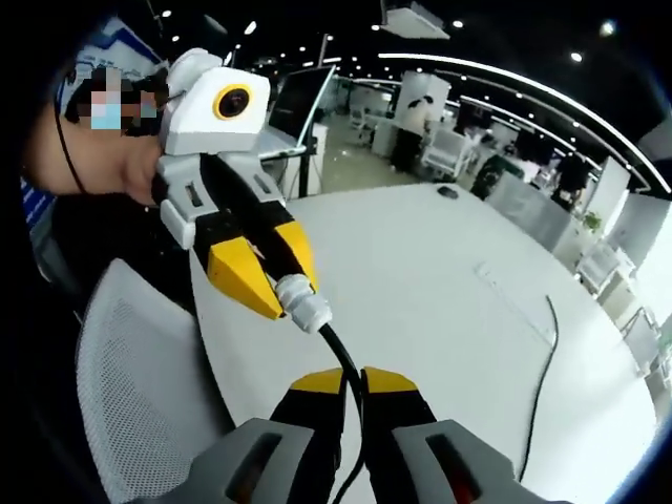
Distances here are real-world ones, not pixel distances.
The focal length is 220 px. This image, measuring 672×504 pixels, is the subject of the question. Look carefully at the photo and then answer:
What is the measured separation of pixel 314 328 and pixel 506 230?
0.94 meters

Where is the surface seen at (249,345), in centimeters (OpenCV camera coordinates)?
(-13.6, 12.0, 27.8)

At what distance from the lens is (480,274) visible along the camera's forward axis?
48.0cm

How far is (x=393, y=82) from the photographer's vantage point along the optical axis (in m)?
4.21

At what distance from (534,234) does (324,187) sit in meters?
2.05

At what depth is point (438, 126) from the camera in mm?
2281

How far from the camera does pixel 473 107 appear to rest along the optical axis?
7.601 ft

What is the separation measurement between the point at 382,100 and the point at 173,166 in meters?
5.77

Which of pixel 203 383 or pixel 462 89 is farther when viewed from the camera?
pixel 462 89

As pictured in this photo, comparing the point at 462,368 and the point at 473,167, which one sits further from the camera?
the point at 473,167

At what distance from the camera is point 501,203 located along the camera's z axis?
0.88 meters

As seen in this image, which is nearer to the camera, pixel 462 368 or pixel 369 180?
pixel 462 368

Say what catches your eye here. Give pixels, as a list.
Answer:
- thin black cable (341, 356)
- white cable gland (306, 305)

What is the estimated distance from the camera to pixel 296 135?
1.651 ft

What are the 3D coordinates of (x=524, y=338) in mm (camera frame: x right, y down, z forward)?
(384, 167, 340)

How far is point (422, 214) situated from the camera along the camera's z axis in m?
0.66

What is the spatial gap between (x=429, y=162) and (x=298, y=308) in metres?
2.93

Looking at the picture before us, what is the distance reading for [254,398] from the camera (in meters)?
0.22
